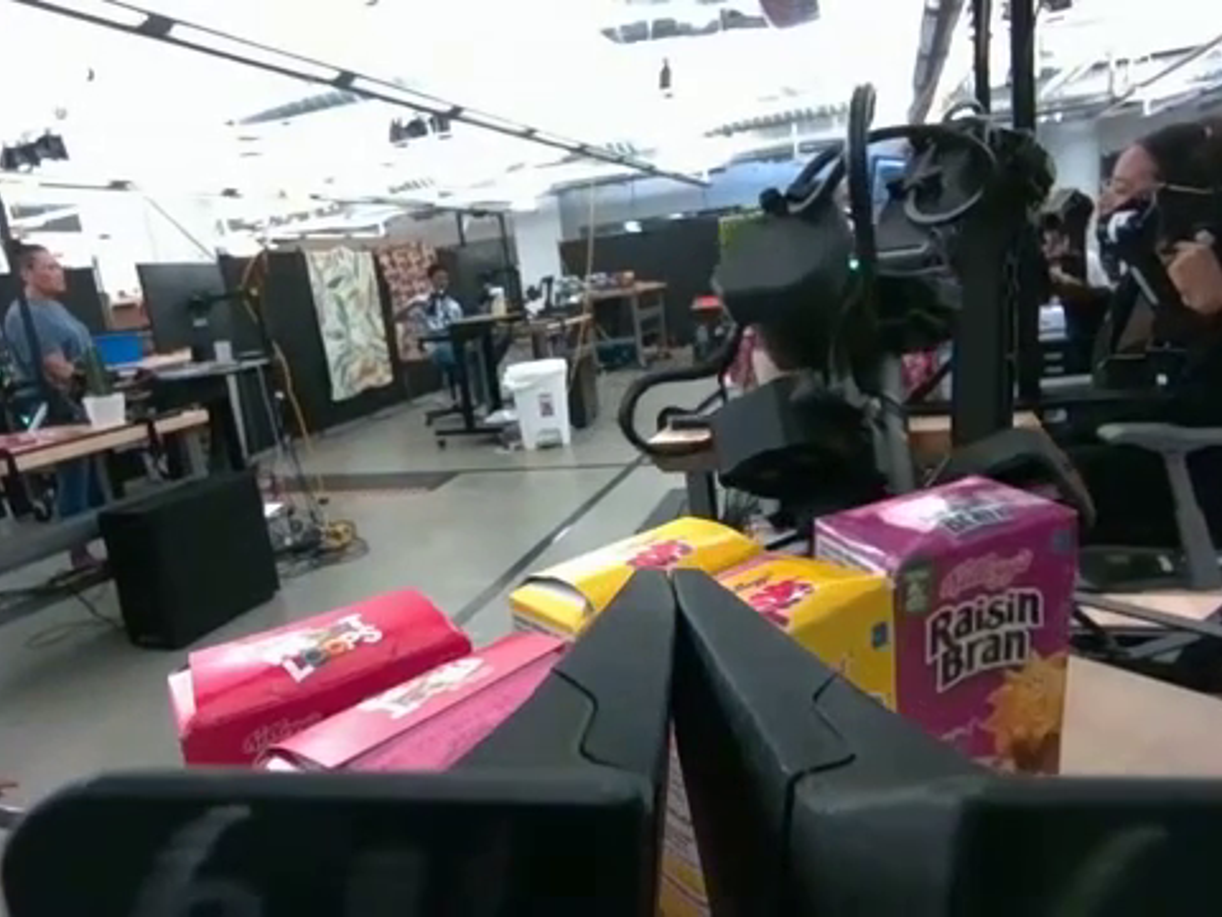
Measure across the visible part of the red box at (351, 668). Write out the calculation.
Real size ~ 7.2 cm
Edges: (176, 722), (463, 635)
Apparent size = sqrt((463 - 176)**2 + (722 - 635)**2) = 300 px
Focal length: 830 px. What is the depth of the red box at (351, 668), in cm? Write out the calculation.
Distance from the camera = focal length * real size / apparent size = 830 * 7.2 / 300 = 19.9 cm
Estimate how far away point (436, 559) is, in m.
3.76
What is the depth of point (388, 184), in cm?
567.3
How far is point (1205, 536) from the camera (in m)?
1.82
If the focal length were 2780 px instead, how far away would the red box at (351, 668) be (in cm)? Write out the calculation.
Distance from the camera = focal length * real size / apparent size = 2780 * 7.2 / 300 = 66.7 cm
